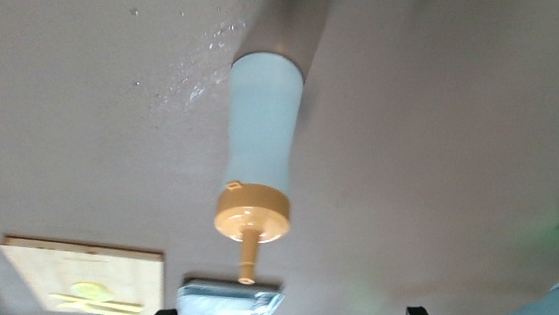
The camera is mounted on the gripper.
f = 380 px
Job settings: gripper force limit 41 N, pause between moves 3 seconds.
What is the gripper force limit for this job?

The gripper force limit is 41 N.

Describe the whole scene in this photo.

A squeeze bottle with a narrow nozzle lies or stands on a plain grey surface, with what look like small drops or specks near its base. Along the lower edge there is a pale board with a yellow-green item on it, and a shiny, light-coloured object beside it. The picture is somewhat blurry.

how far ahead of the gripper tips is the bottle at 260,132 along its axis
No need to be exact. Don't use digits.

one hundred forty millimetres

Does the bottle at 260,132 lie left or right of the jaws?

left

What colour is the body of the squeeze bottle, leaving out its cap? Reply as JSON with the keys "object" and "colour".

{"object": "squeeze bottle body", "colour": "light blue"}

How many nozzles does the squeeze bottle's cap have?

Just one

